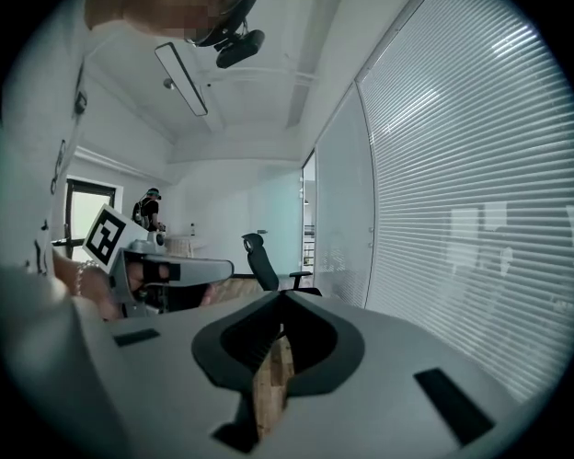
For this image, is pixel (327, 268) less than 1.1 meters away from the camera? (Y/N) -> N
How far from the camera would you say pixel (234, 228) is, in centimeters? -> Pixel (234, 228) sits about 276.4 centimeters away.
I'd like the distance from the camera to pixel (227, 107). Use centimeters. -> It's about 207.3 centimeters away.
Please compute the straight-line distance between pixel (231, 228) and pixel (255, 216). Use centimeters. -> My estimate is 56.3 centimeters.
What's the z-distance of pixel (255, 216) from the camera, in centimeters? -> Depth: 280.0 centimeters.
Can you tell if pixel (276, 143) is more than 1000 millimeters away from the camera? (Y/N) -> Y
